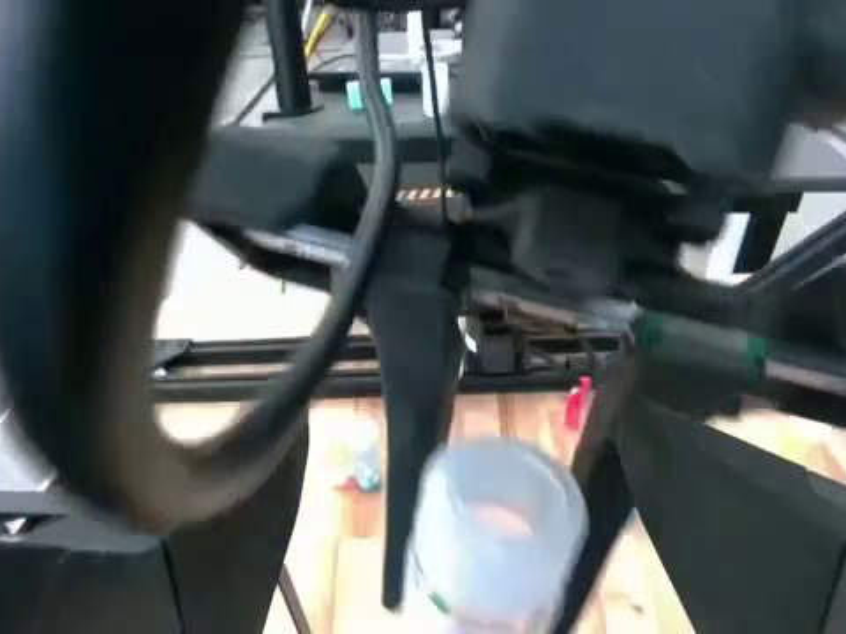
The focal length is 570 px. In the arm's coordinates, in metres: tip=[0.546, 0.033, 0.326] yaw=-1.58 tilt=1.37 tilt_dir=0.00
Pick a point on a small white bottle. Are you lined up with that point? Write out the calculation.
Small white bottle: at (501, 525)
Going straight down, the gripper lands at: (469, 476)
Offset right in the picture ≈ 0.006 m
Offset up in the picture ≈ -0.009 m
Picture right, in the arm's axes = (cos(yaw), sin(yaw)) = (cos(-1.58), sin(-1.58)) = (-0.009, -1.000)
Picture up, in the arm's axes = (-sin(yaw), cos(yaw)) = (1.000, -0.009)
Move = offset right × picture right + offset up × picture up = 0.006 × (-0.009, -1.000) + (-0.009) × (1.000, -0.009) = (-0.009, -0.006) m
Target = tip + move = (0.546, 0.033) + (-0.009, -0.006) = (0.537, 0.027) m
Distance to move = √((-0.009)² + (-0.006)²) = 0.011 m
Lined up (within 0.02 m)? 0.011 < 0.02, so yes
